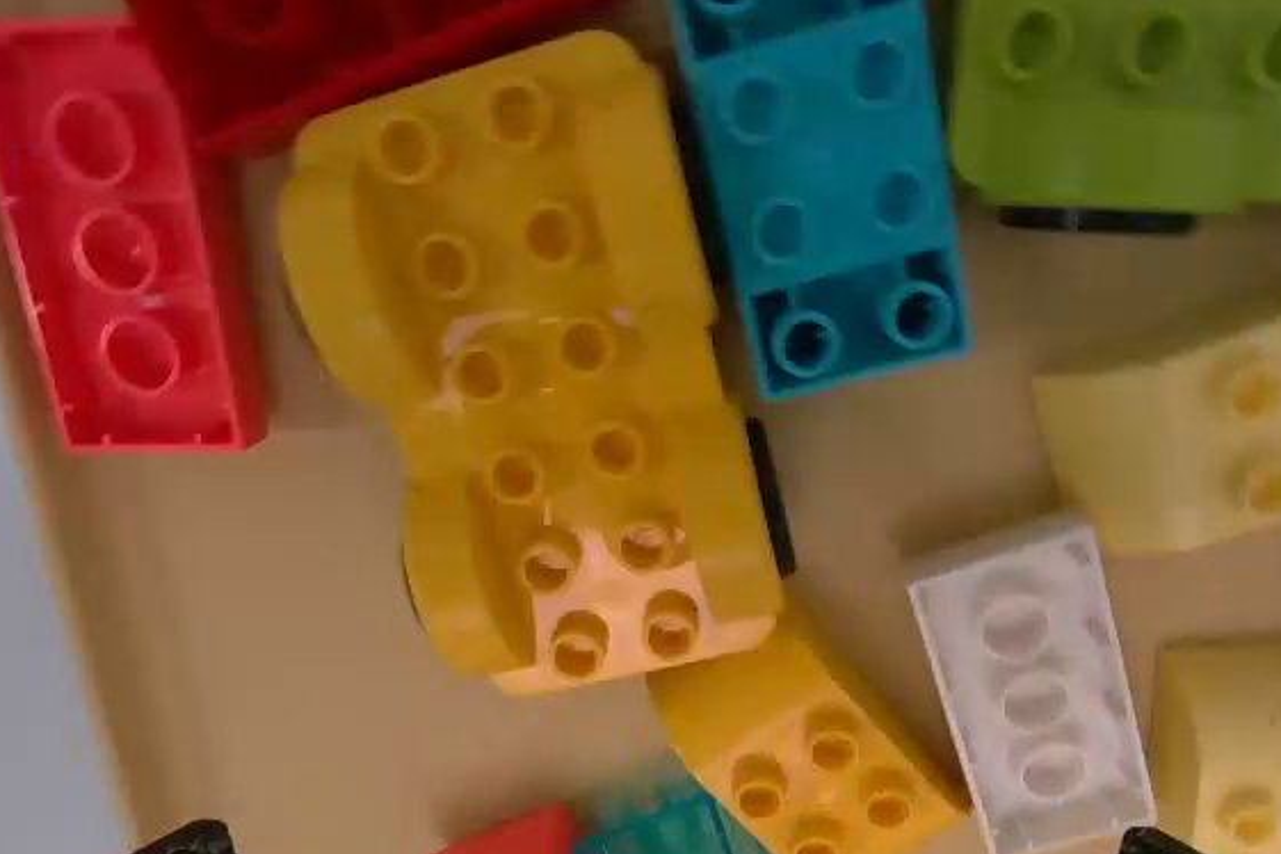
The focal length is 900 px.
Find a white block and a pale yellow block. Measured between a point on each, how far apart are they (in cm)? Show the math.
White block: pixel (1010, 606), depth ≈ 15.6 cm
Pale yellow block: pixel (1225, 428), depth ≈ 13.5 cm
Difference across the image ≈ 3.8 cm
Depth difference = 15.6 − 13.5 = 2.1 cm
Distance = √(difference across the image² + depth difference²) = √(3.8² + 2.1²) = 4.3 cm
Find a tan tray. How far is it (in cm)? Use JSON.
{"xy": [275, 697], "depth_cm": 18.1}
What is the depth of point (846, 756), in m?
0.158
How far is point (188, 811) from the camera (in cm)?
19.1
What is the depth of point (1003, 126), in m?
0.120
